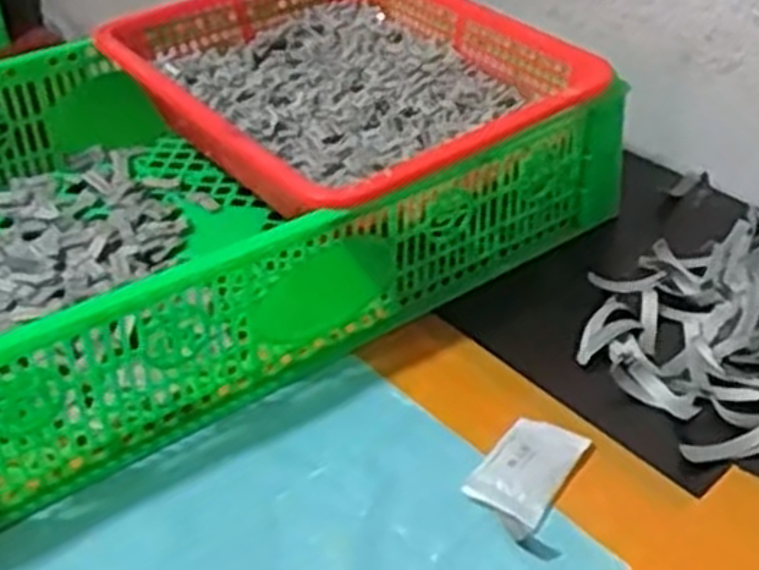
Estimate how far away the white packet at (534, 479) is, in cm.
51.1
